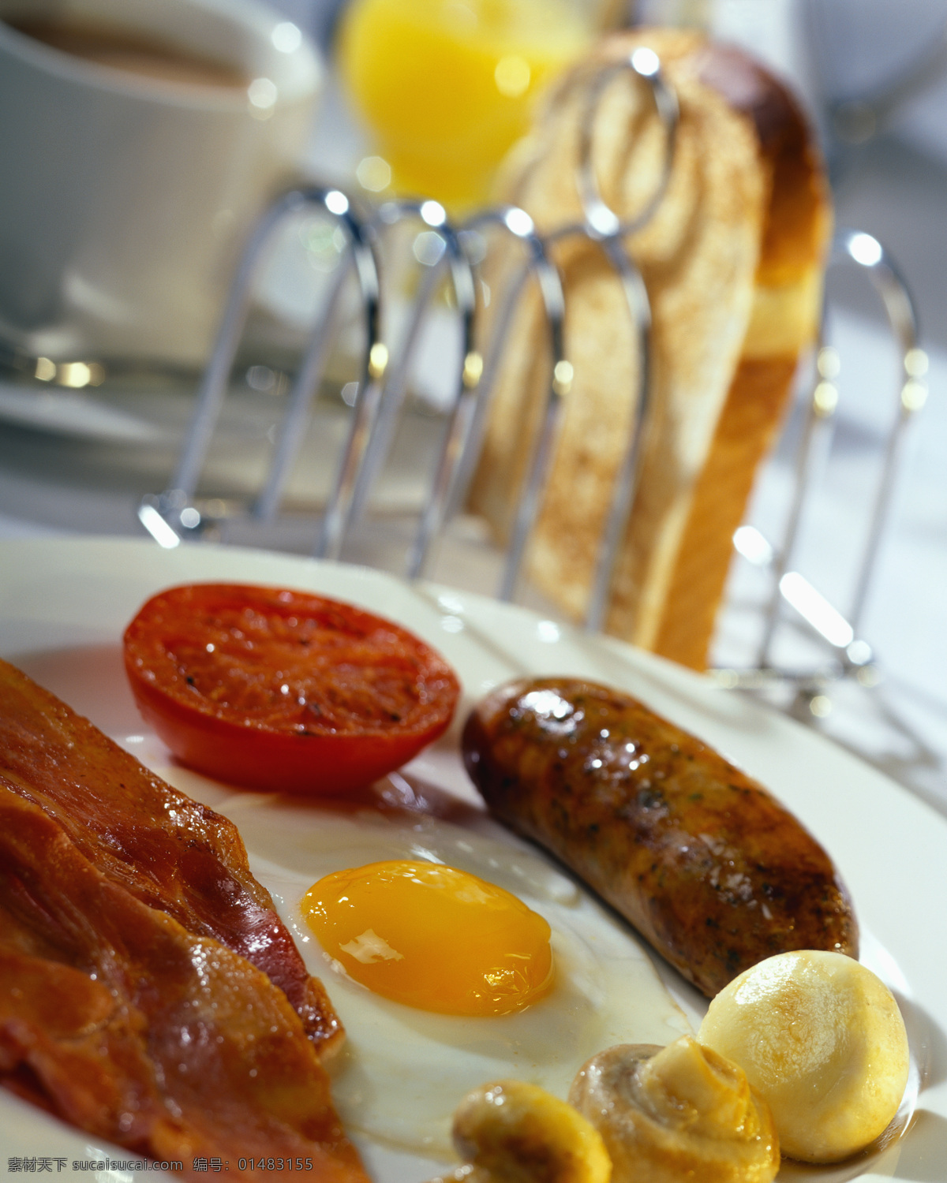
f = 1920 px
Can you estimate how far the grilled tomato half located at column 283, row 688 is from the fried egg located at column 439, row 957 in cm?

6.0

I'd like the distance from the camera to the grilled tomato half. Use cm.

33.1

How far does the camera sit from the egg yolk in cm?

29.7

